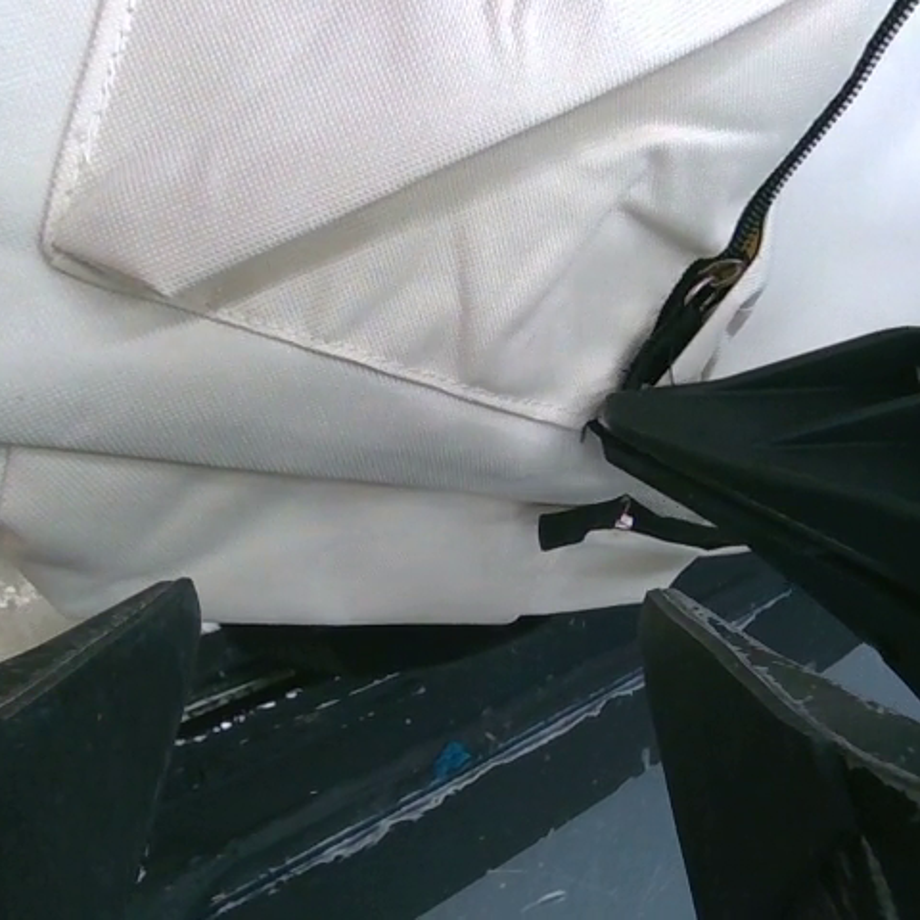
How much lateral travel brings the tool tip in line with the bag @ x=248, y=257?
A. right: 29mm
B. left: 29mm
B. left: 29mm
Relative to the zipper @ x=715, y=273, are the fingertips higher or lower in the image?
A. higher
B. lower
B. lower
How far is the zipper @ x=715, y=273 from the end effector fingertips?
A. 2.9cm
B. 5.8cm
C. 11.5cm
C. 11.5cm
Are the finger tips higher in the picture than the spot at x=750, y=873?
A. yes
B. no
A. yes
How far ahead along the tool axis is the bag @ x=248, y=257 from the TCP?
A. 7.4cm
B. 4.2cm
B. 4.2cm
